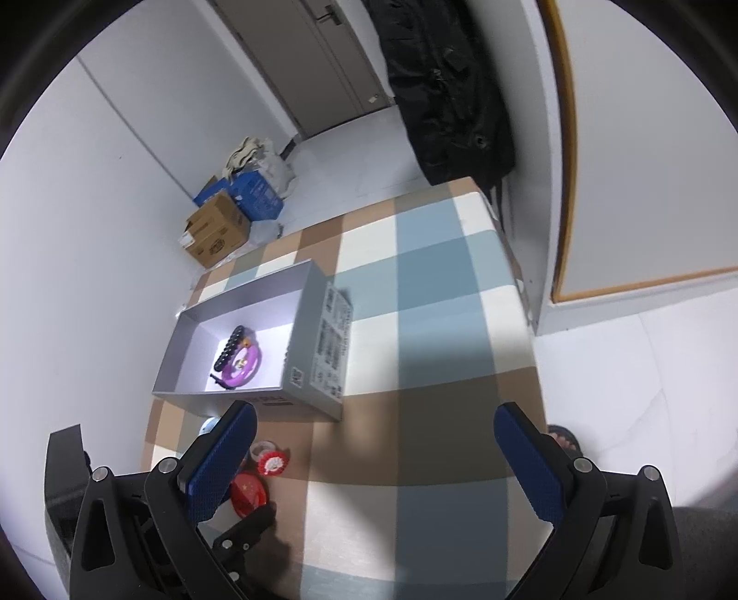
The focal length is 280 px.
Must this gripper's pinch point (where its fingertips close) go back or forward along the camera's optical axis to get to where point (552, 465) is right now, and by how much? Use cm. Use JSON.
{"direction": "back", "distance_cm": 6.7}

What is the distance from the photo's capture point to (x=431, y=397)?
169mm

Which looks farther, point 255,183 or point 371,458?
point 255,183

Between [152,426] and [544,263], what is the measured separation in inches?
24.73

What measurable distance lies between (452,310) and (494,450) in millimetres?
100

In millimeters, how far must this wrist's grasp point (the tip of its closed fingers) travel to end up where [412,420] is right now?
49

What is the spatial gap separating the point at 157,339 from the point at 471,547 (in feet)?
4.006

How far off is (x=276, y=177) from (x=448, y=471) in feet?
5.396

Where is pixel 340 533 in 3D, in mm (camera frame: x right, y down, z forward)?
(-23, 132, 140)

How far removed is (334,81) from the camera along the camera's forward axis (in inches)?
65.67

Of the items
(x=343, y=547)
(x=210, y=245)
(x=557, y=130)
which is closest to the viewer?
(x=343, y=547)

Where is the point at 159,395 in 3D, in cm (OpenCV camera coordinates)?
(-19.9, 6.8, 19.9)

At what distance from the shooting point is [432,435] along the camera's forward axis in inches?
6.14

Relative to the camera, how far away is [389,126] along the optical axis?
1.563m

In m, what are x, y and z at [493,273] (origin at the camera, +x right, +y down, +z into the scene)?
(0.086, -0.035, 0.196)

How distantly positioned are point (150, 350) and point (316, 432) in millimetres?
1084

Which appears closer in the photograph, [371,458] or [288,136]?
[371,458]

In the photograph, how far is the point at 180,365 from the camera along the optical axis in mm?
239

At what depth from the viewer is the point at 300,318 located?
0.166m

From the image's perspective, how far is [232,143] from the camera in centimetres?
140.6

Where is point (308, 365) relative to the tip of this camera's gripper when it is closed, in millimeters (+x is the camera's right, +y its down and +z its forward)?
(-41, -10, 35)

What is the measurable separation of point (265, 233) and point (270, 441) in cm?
113.8

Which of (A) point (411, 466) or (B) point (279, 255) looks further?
(B) point (279, 255)

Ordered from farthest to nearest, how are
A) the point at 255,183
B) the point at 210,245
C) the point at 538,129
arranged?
the point at 255,183, the point at 210,245, the point at 538,129

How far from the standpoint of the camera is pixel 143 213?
847mm

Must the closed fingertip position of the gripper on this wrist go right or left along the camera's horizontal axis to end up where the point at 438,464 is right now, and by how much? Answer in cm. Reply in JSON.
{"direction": "right", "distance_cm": 3.4}

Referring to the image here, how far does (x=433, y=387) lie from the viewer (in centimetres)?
17.3
